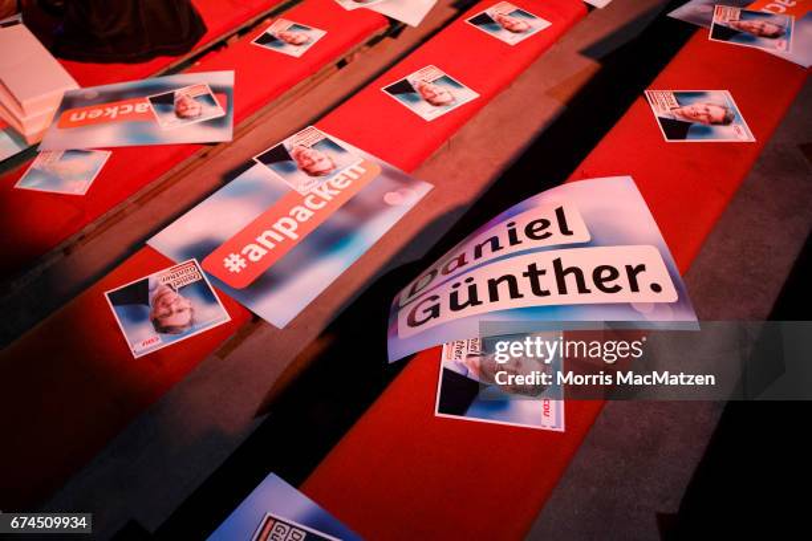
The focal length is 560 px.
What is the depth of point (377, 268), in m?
1.203
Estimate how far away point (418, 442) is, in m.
0.674
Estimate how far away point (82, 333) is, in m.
0.773
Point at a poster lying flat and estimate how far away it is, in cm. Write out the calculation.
Pixel: (548, 269)
Opposite edges: (392, 309), (662, 240)
Apparent size = sqrt((662 - 392)^2 + (309 - 240)^2) = 279 px
Real size: about 37.4 cm
Depth = focal length * real size / apparent size = 560 * 37.4 / 279 = 75.1 cm
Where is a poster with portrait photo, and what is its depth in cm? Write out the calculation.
Pixel: (141, 116)
Opposite edges: (48, 127), (232, 101)
Apparent size = sqrt((232 - 48)^2 + (127 - 101)^2) = 186 px
Real size: about 33.9 cm
Depth = focal length * real size / apparent size = 560 * 33.9 / 186 = 102.1 cm
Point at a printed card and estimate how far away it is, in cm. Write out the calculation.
Pixel: (499, 385)
Opposite edges: (439, 374), (563, 398)
Apparent size = sqrt((563 - 439)^2 + (398 - 374)^2) = 126 px
Real size: about 15.7 cm
Depth = focal length * real size / apparent size = 560 * 15.7 / 126 = 69.8 cm
